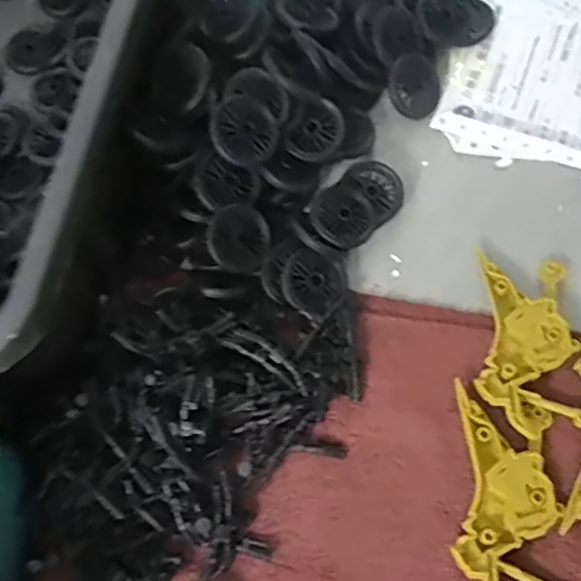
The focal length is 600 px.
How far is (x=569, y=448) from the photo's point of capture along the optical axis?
0.980 feet

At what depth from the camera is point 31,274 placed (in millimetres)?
257

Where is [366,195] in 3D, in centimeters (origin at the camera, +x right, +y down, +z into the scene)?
(4.4, -5.5, 35.1)

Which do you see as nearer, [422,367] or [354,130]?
[422,367]

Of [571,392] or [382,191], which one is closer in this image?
[571,392]

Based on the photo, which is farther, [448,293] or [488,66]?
[488,66]

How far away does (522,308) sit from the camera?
32.4 cm

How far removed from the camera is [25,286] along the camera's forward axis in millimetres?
254

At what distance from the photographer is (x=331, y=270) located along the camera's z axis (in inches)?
13.42

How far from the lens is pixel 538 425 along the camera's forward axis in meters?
0.305

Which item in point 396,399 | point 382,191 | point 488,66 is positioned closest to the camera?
point 396,399

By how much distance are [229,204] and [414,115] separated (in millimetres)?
136

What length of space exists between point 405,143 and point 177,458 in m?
0.233

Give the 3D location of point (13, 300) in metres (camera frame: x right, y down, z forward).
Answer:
(-0.119, 0.004, 0.253)

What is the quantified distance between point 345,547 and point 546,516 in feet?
0.313

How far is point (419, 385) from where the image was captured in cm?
32.0

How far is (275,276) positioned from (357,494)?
0.123 meters

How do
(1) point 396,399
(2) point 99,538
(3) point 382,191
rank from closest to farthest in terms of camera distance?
(2) point 99,538, (1) point 396,399, (3) point 382,191

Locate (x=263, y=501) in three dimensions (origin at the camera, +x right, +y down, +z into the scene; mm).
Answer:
(-14, 109, 305)

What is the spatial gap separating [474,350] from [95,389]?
0.651 ft

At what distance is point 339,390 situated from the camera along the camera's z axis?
1.040ft

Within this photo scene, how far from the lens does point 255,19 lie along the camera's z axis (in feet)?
1.163

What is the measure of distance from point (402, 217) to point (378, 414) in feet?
0.386
